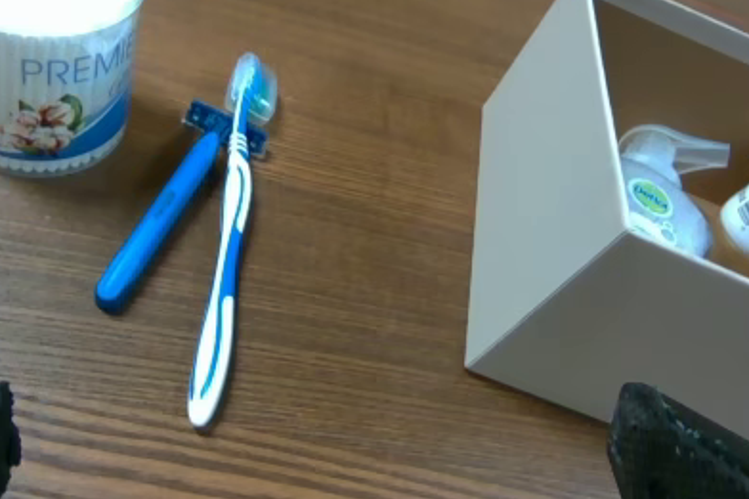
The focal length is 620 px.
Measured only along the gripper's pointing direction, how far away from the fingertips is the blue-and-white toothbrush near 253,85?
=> 22.9 centimeters
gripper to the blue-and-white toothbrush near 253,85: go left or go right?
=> left
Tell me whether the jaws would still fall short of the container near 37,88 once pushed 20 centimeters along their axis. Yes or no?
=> no
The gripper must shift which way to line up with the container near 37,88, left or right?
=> left
